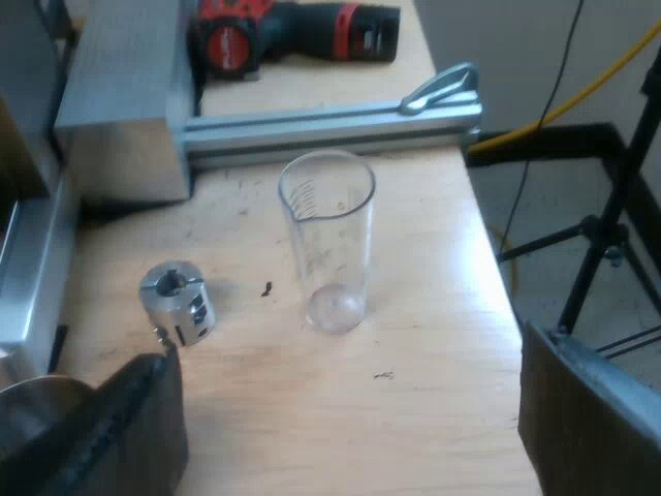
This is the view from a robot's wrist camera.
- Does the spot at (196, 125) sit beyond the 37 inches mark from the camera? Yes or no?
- No
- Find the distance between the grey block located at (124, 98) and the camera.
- 18.2 inches
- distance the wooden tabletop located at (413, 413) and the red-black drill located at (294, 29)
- 16.0 inches
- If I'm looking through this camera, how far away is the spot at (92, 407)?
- 3.3 inches
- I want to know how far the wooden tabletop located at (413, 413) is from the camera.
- 15.0 inches
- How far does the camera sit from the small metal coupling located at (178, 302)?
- 15.5 inches
